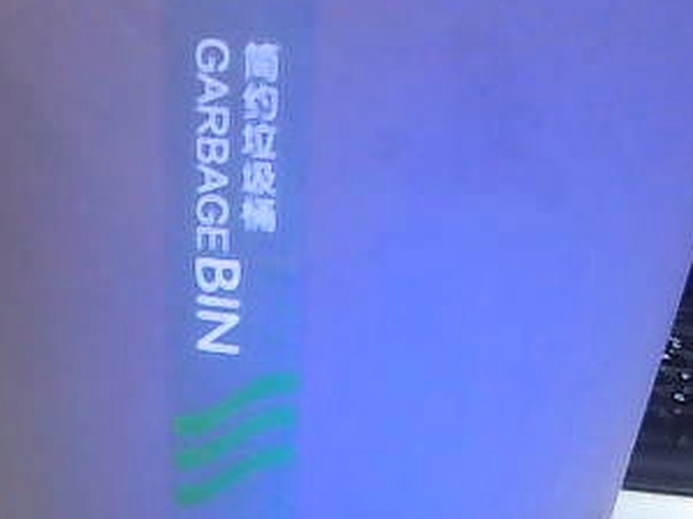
* **point 40,40 distance to camera:** 18.3 centimetres
* **distance camera to point 499,364:** 20.1 centimetres
* **point 126,390 z distance from camera:** 19.9 centimetres
* **depth to point 564,79:** 18.2 centimetres
* **range to point 242,119:** 17.8 centimetres
